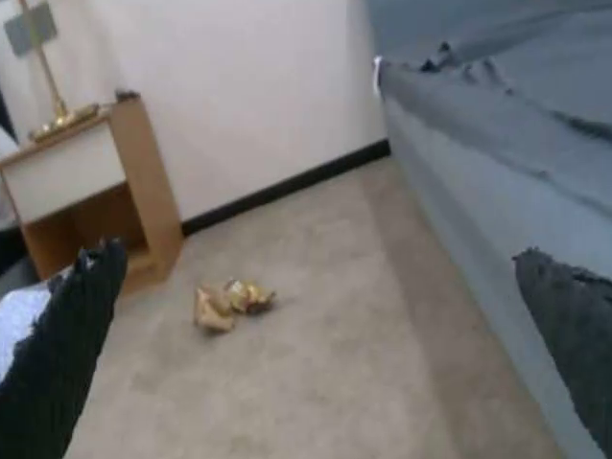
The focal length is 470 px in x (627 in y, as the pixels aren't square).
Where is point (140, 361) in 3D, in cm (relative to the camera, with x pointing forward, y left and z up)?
(113.3, 41.4, -24.8)

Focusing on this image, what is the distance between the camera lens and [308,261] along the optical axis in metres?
1.279

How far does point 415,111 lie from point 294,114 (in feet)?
2.831

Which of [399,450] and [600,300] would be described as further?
[399,450]

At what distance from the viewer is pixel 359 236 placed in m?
1.295

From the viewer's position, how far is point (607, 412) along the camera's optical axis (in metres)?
0.093

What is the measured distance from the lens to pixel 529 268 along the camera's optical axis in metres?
0.120

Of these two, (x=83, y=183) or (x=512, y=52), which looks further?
(x=83, y=183)

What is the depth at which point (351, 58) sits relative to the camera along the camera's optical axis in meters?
1.694

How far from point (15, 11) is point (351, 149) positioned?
1.269m

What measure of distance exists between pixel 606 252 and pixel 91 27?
1.736 meters

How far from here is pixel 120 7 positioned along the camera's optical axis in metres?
1.642

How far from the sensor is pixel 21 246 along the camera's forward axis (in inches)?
61.78

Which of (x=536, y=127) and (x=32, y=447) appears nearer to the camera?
(x=32, y=447)

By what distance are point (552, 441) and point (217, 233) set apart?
52.12 inches

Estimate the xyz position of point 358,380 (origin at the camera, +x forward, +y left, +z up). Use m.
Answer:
(0.817, -0.090, -0.200)

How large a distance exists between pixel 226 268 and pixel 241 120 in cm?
50.1

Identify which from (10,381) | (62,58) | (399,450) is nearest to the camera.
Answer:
(10,381)

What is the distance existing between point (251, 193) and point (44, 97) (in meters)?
0.813

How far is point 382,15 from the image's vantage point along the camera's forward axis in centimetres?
152.1

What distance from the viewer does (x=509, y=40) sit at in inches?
31.88

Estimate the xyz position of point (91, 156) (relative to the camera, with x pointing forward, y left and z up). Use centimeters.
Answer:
(142.0, 66.7, 17.0)

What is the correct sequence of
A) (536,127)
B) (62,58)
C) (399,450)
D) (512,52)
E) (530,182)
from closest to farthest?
(530,182) → (536,127) → (399,450) → (512,52) → (62,58)
